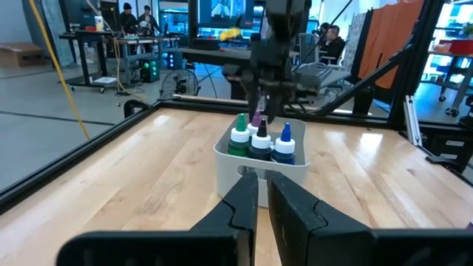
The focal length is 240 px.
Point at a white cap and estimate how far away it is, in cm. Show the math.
Pixel: (284, 147)
Edges: (275, 145), (294, 145)
Apparent span = 294 - 275 = 19 px
Real span ≈ 2.7 cm
Depth = focal length × real span / apparent span = 240 × 2.7 / 19 = 34.1 cm
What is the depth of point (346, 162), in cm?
51.1
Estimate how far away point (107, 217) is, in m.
0.323
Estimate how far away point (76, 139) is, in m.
2.357
